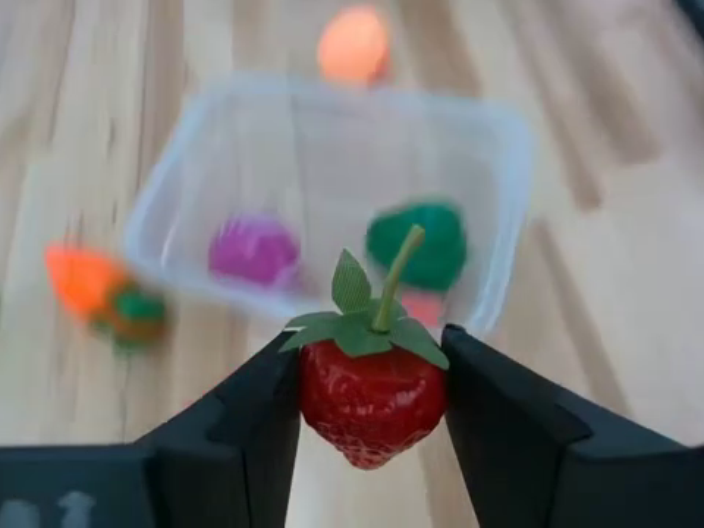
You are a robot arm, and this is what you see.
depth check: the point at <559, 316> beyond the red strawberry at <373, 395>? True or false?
True
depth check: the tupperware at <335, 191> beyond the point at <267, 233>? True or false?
True
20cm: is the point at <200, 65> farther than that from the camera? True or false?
True
